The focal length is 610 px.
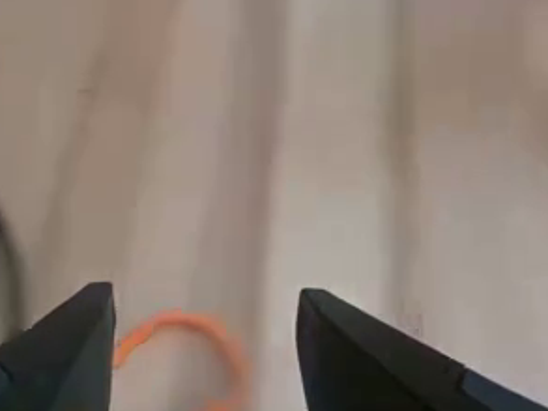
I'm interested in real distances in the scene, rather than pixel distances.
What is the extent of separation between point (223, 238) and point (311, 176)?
40mm

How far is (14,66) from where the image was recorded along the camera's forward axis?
22.2 centimetres

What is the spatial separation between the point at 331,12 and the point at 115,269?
0.143m

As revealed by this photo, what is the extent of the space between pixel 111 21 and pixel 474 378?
20.9cm

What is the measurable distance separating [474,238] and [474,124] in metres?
0.047

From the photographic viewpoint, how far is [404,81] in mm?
244

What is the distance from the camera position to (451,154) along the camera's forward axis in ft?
0.755

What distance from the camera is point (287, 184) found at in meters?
0.214

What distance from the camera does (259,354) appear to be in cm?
18.3

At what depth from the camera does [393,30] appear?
0.844ft

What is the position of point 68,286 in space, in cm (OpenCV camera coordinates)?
(-6.5, 2.6, 18.4)

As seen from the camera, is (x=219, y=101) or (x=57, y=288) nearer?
(x=57, y=288)

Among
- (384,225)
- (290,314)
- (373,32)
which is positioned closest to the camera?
(290,314)

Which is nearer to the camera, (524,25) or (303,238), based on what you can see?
(303,238)

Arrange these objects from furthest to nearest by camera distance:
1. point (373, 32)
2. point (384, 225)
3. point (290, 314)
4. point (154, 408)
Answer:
point (373, 32), point (384, 225), point (290, 314), point (154, 408)

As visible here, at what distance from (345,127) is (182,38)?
0.074 m

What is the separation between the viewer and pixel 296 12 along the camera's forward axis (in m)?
0.255

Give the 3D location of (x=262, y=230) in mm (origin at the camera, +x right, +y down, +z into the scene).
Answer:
(-5, 8, 204)

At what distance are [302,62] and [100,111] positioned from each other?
0.266 ft

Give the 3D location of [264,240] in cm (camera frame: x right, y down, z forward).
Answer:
(-0.4, 1.1, 20.2)

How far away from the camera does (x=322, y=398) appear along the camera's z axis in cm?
9.6

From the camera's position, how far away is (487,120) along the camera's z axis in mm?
240

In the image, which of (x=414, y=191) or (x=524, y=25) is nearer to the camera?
(x=414, y=191)
